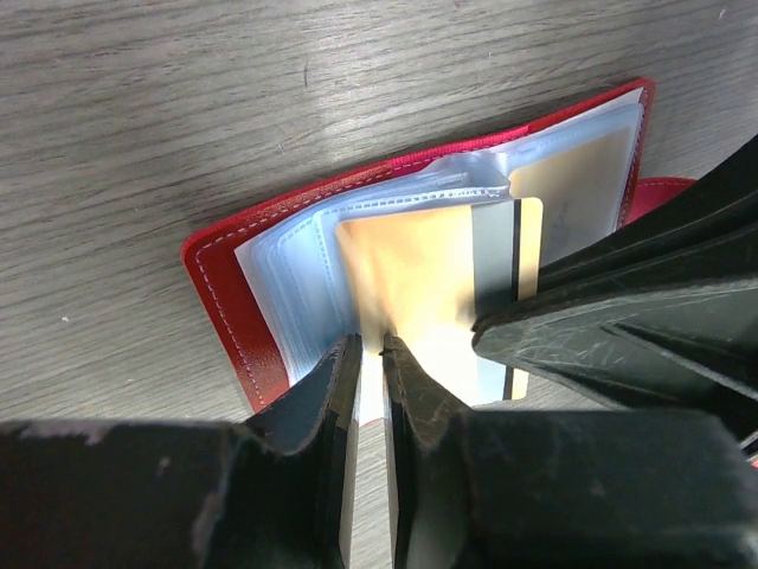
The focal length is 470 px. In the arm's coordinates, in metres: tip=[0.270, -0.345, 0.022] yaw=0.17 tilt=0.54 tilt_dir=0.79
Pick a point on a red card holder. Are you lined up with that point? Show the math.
Red card holder: pixel (209, 257)
Spot straight below the gripper: (357, 327)
Gap right in the picture ≈ -0.042 m
Gap up in the picture ≈ 0.040 m
Picture right, in the arm's axes = (cos(yaw), sin(yaw)) = (cos(0.17), sin(0.17)) = (0.986, 0.169)
Picture up, in the arm's axes = (-sin(yaw), cos(yaw)) = (-0.169, 0.986)
Move = gap right × picture right + gap up × picture up = -0.042 × (0.986, 0.169) + 0.040 × (-0.169, 0.986) = (-0.048, 0.032) m
Target = tip + move = (0.270, -0.345) + (-0.048, 0.032) = (0.222, -0.313) m
Distance to move = √((-0.048)² + 0.032²) = 0.058 m
Lined up (within 0.02 m)? 0.058 ≥ 0.02, so no
